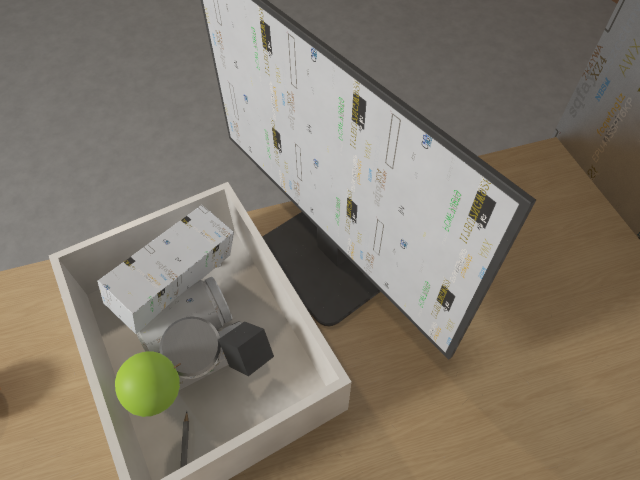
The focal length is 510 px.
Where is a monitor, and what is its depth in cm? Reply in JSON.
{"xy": [360, 179], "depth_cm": 64.5}
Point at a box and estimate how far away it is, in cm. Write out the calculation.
Pixel: (166, 268)
Edge pixels: (112, 311), (219, 221)
Size in the image = √((219 - 112)² + (311 - 221)²) = 140 px
Real size ≈ 20.2 cm
Depth = focal length · real size / size in the image = 510 · 20.2 / 140 = 73.6 cm
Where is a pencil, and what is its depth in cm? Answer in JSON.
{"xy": [185, 441], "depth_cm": 73.5}
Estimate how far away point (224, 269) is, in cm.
90.9
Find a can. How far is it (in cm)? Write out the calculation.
Pixel: (191, 346)
Edge pixels: (174, 323), (210, 369)
Size in the image = √((210 - 174)² + (369 - 323)²) = 58 px
Real size ≈ 8.5 cm
Depth = focal length · real size / size in the image = 510 · 8.5 / 58 = 74.7 cm
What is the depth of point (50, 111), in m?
2.415
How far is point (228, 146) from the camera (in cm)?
227.5
